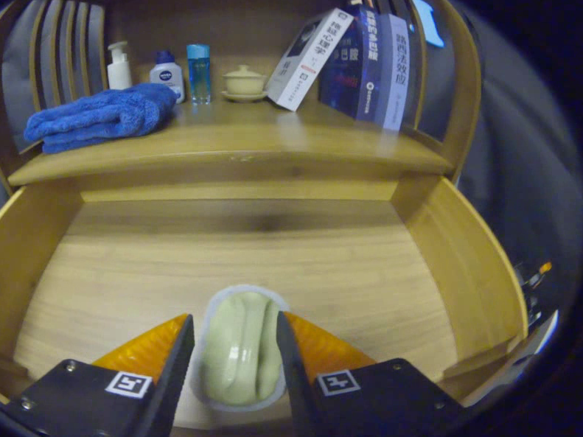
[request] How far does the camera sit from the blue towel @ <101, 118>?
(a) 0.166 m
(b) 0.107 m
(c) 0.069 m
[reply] a
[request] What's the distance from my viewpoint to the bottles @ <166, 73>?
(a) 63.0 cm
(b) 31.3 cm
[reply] b
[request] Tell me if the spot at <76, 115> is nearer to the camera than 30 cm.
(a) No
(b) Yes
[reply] b
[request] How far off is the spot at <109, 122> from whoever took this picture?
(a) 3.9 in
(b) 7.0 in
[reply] b
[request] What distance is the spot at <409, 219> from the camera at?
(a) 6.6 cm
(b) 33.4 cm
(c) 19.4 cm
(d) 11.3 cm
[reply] b
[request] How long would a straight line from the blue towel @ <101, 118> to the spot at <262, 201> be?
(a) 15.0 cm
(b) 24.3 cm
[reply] b
